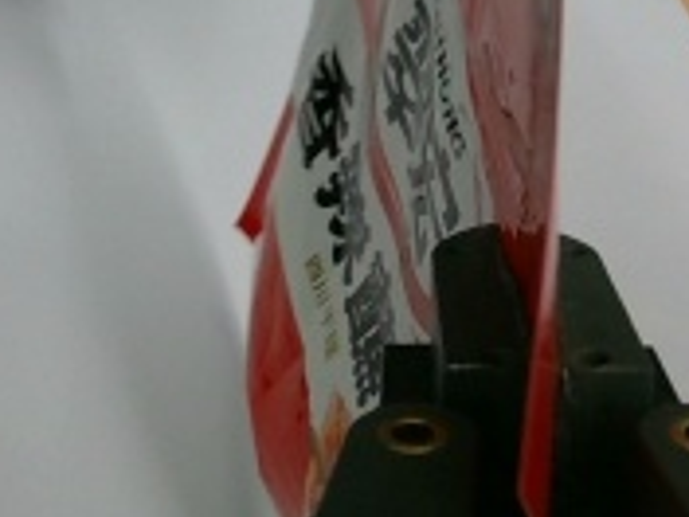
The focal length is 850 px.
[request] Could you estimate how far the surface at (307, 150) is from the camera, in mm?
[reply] 200 mm or so.
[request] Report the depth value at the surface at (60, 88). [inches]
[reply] Maybe 14.6 in.
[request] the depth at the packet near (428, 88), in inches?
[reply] Roughly 4.9 in.
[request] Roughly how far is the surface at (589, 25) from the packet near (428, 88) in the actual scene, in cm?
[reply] 34.9 cm
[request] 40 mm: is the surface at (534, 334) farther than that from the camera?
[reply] Yes
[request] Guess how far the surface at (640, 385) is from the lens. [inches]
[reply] Looks like 3.0 in.
